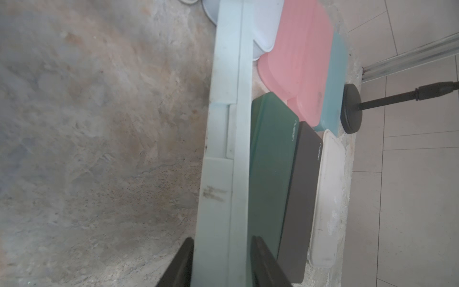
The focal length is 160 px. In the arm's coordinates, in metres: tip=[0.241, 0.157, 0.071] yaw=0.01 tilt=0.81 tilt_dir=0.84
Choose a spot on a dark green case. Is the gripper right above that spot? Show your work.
Dark green case: at (271, 161)
Where the gripper would land: (184, 216)
Error right in the image ≈ 0.095 m
Error up in the image ≈ 0.048 m
Image right, in the arm's axes = (cos(yaw), sin(yaw)) = (cos(0.01), sin(0.01)) = (1.000, 0.010)
Image up, in the arm's axes = (-sin(yaw), cos(yaw)) = (-0.010, 1.000)
Move = error right × image right + error up × image up = 0.095 × (1.000, 0.010) + 0.048 × (-0.010, 1.000) = (0.095, 0.049) m
Goal = tip + move = (0.241, 0.157) + (0.095, 0.049) = (0.336, 0.206) m
Length of the move = √(0.095² + 0.049²) = 0.107 m
Lined up (within 0.02 m)? 0.107 ≥ 0.02, so no
